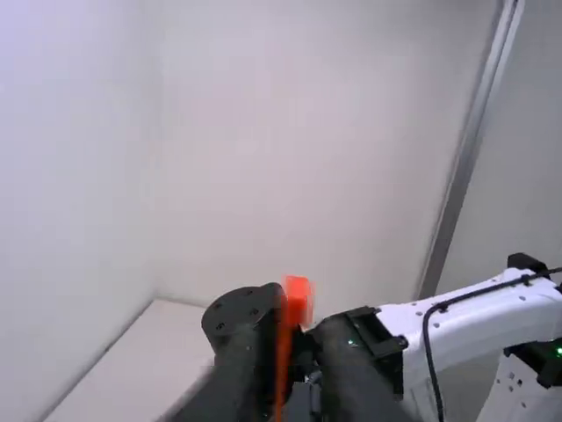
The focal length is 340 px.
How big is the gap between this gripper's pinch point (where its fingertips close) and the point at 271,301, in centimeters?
17.8

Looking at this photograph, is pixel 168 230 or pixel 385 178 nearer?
pixel 385 178

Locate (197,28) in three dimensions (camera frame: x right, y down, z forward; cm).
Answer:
(-23.0, -46.7, 85.5)

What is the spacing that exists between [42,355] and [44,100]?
0.45 metres

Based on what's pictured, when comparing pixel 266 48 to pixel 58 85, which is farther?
pixel 266 48

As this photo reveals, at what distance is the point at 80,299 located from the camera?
0.71 metres

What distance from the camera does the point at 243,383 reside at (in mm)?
71

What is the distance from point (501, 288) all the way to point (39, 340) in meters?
0.73

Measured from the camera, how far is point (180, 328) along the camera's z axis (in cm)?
94.3

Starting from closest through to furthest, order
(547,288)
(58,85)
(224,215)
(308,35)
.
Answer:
(547,288) → (58,85) → (308,35) → (224,215)

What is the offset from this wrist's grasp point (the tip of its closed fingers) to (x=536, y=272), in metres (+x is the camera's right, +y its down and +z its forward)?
(0.264, 0.027, 0.267)

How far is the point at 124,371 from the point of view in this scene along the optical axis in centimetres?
77.0

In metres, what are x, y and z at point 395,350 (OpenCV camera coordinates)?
(0.091, 0.116, 0.291)

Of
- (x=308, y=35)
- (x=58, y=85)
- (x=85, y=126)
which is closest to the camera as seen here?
(x=58, y=85)

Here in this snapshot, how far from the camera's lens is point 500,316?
1.066 feet

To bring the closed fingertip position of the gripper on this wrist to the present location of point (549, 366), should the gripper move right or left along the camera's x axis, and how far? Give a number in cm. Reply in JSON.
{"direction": "right", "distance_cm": 27.2}

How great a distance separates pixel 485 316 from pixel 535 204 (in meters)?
0.69

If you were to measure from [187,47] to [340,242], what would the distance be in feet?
2.13

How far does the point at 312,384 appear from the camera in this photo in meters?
0.28

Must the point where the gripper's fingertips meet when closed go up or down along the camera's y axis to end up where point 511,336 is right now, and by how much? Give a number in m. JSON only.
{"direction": "down", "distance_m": 0.086}

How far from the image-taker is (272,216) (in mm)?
960

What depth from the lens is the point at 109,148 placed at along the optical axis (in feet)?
2.39

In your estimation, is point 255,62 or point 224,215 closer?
point 255,62

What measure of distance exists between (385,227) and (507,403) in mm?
566

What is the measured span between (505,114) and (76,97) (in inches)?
35.97

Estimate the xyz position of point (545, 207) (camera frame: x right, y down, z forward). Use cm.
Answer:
(64.1, -1.6, 84.6)

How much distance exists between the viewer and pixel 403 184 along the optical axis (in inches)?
35.35
